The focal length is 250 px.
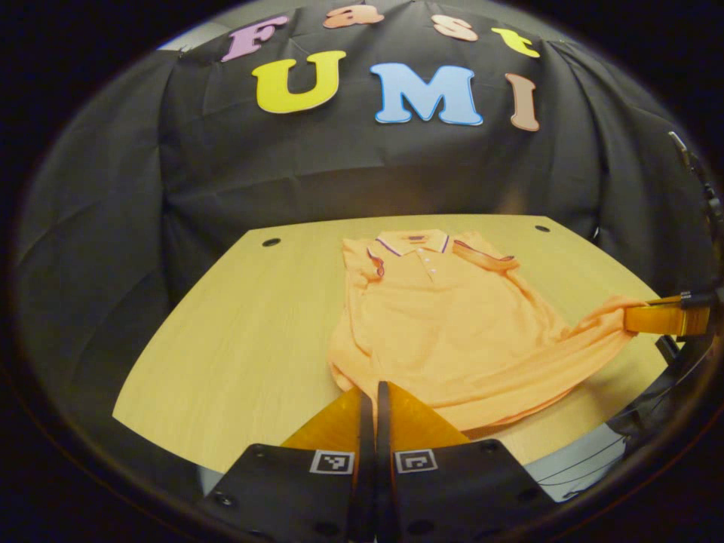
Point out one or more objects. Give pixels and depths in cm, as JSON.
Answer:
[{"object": "wooden table", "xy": [230, 354], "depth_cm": 30.2}, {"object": "orange shirt", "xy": [449, 317], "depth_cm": 34.3}]

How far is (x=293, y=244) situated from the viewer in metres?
0.670

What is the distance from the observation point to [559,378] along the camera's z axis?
0.174 m

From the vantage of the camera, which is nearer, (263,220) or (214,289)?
(214,289)

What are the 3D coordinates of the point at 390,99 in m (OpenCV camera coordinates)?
(0.084, -0.652, 0.607)

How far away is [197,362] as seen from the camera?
283 mm

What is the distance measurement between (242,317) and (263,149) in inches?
27.23

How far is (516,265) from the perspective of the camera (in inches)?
16.61

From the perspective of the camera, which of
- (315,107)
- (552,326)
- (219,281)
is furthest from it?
(315,107)

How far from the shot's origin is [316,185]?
782 mm

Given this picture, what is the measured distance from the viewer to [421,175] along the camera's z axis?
0.751m

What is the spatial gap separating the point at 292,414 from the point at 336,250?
46.2 centimetres

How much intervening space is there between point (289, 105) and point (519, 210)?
98.2 centimetres

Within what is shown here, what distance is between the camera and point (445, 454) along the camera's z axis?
0.060 meters

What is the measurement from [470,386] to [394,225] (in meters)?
0.607

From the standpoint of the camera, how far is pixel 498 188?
29.91 inches

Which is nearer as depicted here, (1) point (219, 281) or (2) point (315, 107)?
(1) point (219, 281)

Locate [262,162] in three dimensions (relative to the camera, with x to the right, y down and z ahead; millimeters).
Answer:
(-366, -449, 739)
